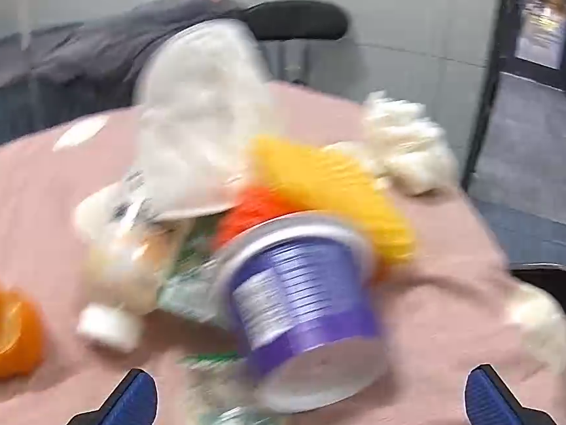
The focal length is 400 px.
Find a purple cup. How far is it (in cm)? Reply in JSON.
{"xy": [290, 282], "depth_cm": 16.9}
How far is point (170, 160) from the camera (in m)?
0.21
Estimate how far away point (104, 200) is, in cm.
30.3
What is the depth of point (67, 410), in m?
0.18
